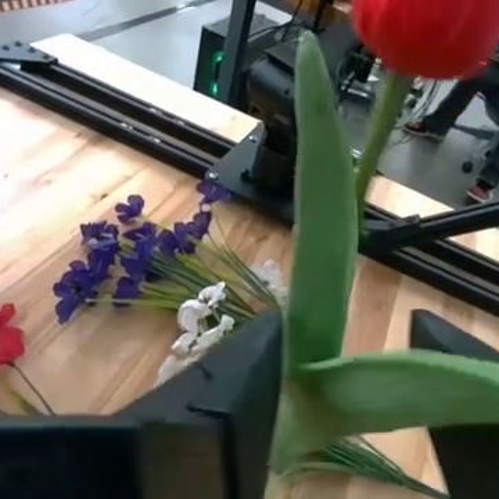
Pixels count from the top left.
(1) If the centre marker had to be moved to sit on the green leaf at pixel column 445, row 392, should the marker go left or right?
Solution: Right.
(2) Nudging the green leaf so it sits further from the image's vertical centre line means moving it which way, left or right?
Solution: Right.
